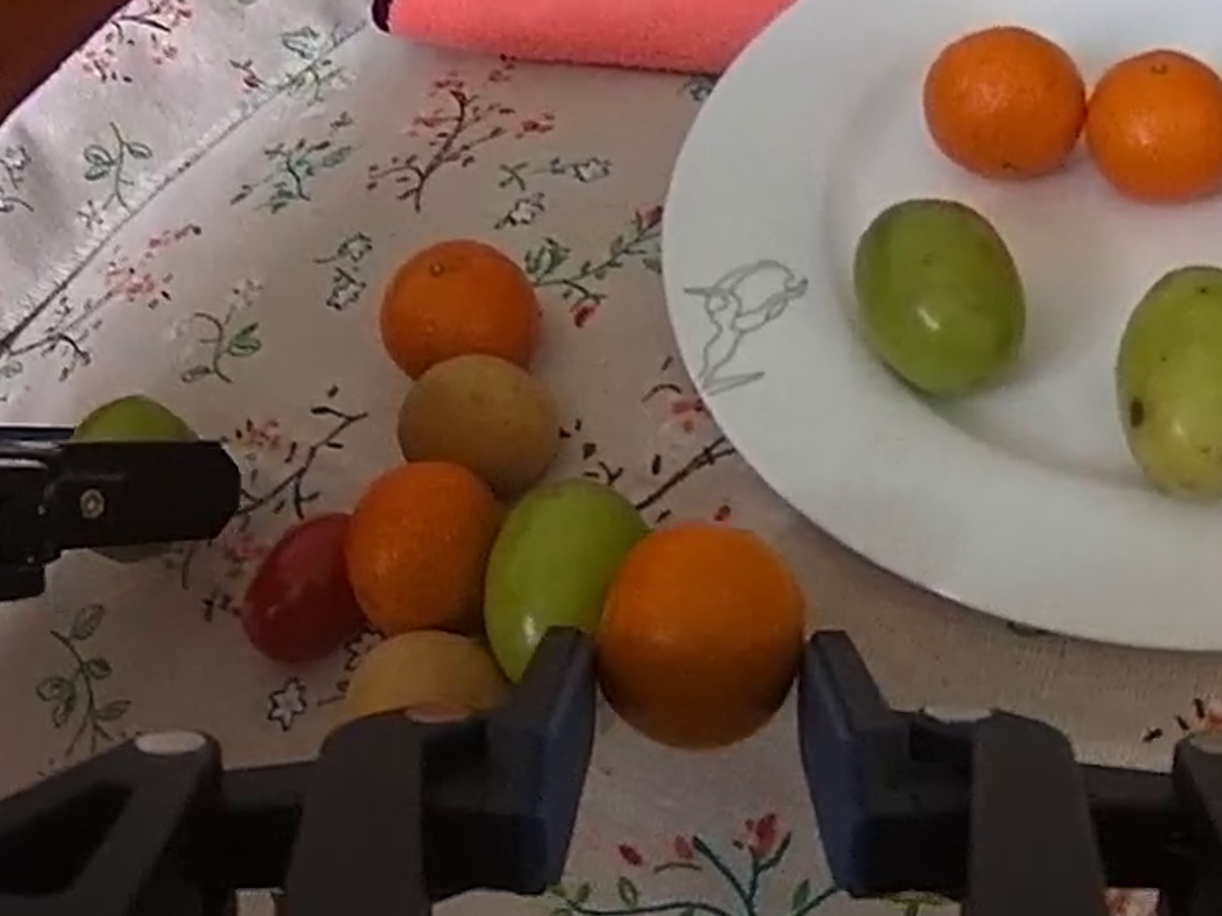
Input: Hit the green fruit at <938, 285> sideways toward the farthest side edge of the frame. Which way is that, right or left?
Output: Left.
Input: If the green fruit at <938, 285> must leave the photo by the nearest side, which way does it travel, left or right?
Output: Right.
